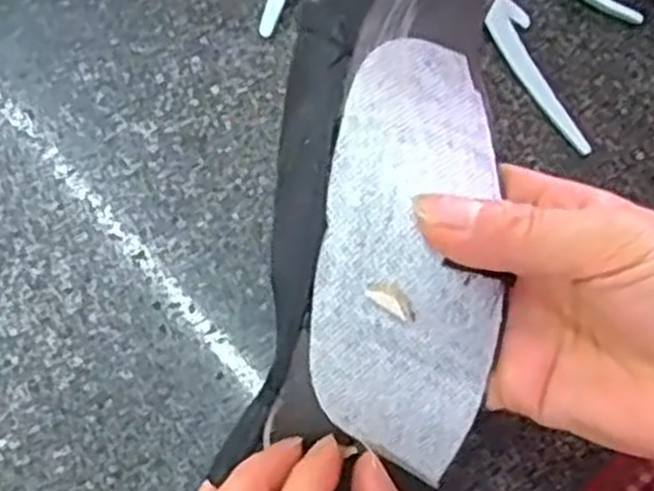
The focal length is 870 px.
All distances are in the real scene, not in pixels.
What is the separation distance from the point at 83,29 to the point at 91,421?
17.7 cm

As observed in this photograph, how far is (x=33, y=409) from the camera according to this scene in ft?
1.127

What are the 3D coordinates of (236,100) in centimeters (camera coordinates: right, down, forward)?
(-4.0, -6.5, 38.7)

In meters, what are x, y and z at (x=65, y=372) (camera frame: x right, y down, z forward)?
(-0.105, 0.051, 0.348)

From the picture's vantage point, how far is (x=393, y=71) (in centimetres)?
28.0

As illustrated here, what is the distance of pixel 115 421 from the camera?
343 millimetres

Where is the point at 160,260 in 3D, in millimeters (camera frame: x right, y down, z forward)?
(-70, 6, 364)

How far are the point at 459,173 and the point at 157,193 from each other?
0.154 meters

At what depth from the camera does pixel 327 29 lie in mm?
270

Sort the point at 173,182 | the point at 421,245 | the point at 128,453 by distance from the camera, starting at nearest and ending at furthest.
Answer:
the point at 421,245 → the point at 128,453 → the point at 173,182

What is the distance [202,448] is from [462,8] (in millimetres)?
193

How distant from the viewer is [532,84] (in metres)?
0.390

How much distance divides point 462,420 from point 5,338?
19.1 centimetres

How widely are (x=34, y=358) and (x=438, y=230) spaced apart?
7.40 inches

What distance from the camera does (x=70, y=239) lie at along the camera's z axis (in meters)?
0.365

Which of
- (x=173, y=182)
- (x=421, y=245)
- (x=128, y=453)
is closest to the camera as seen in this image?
(x=421, y=245)

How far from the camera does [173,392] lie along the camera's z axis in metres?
0.347

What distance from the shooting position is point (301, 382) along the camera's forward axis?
27.3 centimetres

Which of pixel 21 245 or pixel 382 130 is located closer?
pixel 382 130

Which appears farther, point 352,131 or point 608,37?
point 608,37

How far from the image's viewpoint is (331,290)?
26.2cm

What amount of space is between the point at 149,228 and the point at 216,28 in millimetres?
99

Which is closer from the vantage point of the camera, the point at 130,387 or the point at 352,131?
the point at 352,131
